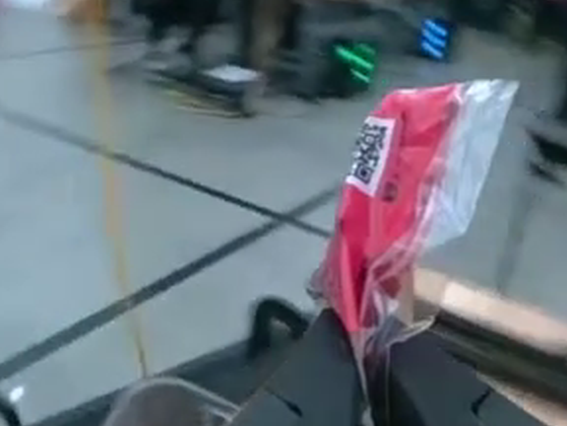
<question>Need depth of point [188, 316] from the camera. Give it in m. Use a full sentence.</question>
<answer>Looking through the camera, point [188, 316] is about 2.14 metres away.</answer>
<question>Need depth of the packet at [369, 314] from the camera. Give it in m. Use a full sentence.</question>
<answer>Looking through the camera, the packet at [369, 314] is about 0.09 metres away.</answer>
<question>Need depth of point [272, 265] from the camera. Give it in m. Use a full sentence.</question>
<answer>Looking through the camera, point [272, 265] is about 2.49 metres away.</answer>
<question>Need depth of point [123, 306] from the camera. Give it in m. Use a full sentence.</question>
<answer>Looking through the camera, point [123, 306] is about 2.16 metres away.</answer>
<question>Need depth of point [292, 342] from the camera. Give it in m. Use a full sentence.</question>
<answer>Looking through the camera, point [292, 342] is about 0.65 metres away.</answer>
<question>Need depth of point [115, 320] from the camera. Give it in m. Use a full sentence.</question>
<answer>Looking through the camera, point [115, 320] is about 2.08 metres away.</answer>
